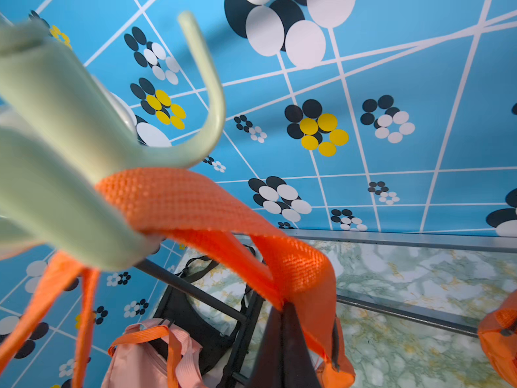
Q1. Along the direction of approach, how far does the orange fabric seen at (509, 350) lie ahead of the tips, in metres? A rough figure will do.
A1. 0.06 m

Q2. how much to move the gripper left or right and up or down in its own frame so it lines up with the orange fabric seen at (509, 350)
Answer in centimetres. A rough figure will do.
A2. 22 cm right / 13 cm down

